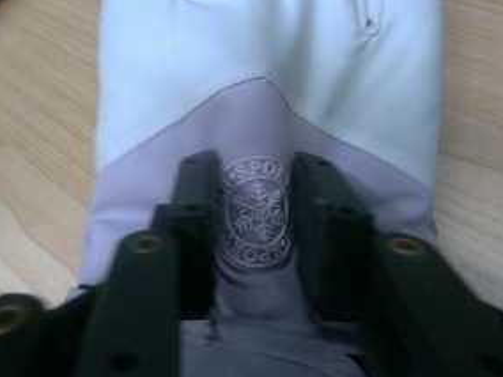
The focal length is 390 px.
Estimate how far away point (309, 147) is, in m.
0.101
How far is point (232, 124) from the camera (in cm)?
9.3
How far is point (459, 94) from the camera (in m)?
0.129
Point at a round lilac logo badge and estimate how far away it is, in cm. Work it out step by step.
Position in the image: (254, 232)
Opposite edges: (255, 156), (255, 269)
Size in pixels = 269 - 156 = 113 px
True size ~ 2.6 cm
Depth = focal length * true size / size in pixels = 390 * 2.6 / 113 = 9.0 cm
